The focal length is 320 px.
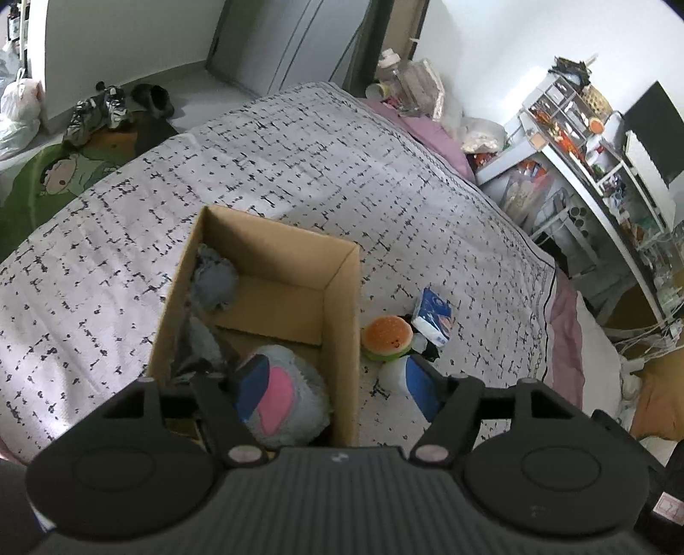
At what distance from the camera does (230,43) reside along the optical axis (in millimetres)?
1172

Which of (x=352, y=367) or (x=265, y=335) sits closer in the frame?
(x=352, y=367)

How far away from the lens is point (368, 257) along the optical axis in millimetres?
436

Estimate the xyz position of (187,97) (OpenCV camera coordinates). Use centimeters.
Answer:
(-68.9, -85.4, 114.9)

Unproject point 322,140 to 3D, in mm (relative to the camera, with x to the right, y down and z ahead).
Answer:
(-28, -263, 538)

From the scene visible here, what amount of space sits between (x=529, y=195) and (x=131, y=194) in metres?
1.11

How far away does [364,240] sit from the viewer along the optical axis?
444mm

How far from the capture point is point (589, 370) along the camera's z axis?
59.2 cm

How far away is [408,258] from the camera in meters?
0.46

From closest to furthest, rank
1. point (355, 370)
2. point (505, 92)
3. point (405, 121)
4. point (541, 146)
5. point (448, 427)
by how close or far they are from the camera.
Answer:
1. point (448, 427)
2. point (355, 370)
3. point (541, 146)
4. point (405, 121)
5. point (505, 92)

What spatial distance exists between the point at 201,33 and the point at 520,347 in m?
1.77

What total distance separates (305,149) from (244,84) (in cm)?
116.7

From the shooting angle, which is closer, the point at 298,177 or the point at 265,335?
the point at 265,335

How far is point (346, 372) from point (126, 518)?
0.728ft

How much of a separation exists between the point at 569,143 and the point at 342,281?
0.95 meters

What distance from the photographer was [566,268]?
1088mm

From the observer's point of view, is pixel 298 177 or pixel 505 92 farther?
pixel 505 92

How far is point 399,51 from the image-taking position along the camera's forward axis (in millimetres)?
851

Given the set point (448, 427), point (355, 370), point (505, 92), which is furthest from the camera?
point (505, 92)

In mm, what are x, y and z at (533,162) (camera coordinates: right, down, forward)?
(703, -440, 928)

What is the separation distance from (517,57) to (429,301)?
1021mm

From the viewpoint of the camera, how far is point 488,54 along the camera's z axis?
0.81 m

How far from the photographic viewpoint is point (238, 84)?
4.310 ft
